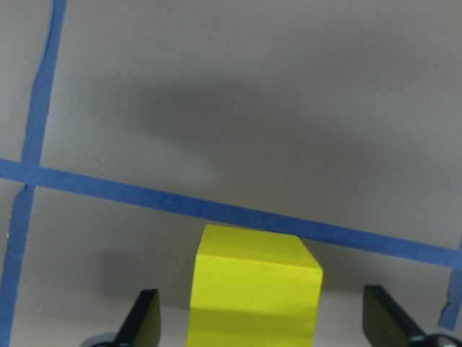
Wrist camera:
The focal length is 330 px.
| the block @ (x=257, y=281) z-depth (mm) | 124 |
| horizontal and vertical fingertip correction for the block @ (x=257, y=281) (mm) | left: 3, up: 22 |
